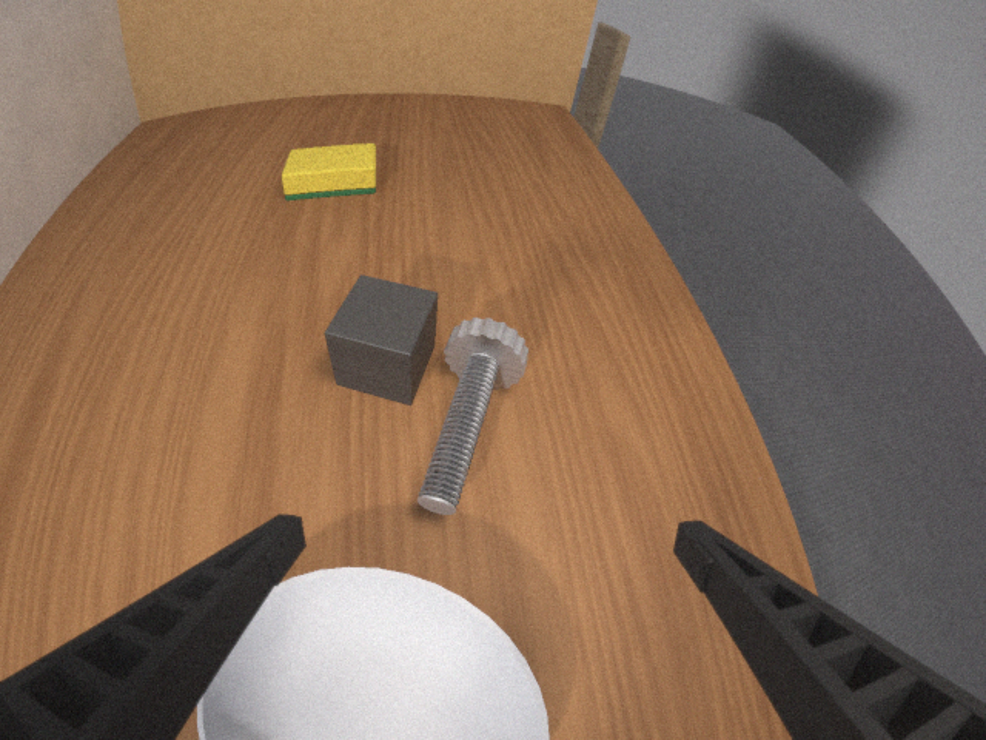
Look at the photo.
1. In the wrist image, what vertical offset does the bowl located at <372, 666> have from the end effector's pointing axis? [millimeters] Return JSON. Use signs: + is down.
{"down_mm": 106}
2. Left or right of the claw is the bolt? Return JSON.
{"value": "left"}
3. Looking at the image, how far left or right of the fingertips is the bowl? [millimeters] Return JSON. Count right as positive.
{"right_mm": -55}
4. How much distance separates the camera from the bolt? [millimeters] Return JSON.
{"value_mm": 226}
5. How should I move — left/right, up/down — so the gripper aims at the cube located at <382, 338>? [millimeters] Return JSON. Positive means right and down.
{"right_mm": -56, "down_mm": -35}
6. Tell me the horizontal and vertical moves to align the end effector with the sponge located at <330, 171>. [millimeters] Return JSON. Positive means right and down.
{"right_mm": -149, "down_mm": -177}
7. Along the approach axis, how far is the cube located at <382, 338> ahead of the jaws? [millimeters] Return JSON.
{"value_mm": 136}
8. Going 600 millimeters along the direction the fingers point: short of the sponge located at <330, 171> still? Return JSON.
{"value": false}
